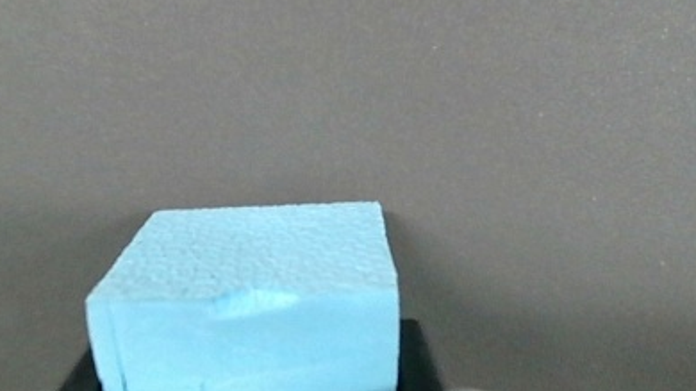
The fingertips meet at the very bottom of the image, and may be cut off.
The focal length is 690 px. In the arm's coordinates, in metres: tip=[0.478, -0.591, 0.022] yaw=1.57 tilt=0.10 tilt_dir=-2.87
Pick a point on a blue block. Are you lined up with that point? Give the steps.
Blue block: at (243, 327)
Spot straight below the gripper: (263, 383)
Gap right in the image: about 0.000 m
Gap up in the image: about 0.023 m
Image right, in the arm's axes = (cos(yaw), sin(yaw)) = (cos(1.57), sin(1.57)) = (0.001, 1.000)
Image up, in the arm's axes = (-sin(yaw), cos(yaw)) = (-1.000, 0.001)
Move = gap right * image right + gap up * image up = 0.000 * (0.001, 1.000) + 0.023 * (-1.000, 0.001) = (-0.023, 0.000) m
New position = tip + move = (0.478, -0.591) + (-0.023, 0.000) = (0.455, -0.591) m
Distance to move = sqrt((-0.023)^2 + 0.000^2) = 0.023 m
Lined up (within 0.02 m)? 0.023 >= 0.02, so no
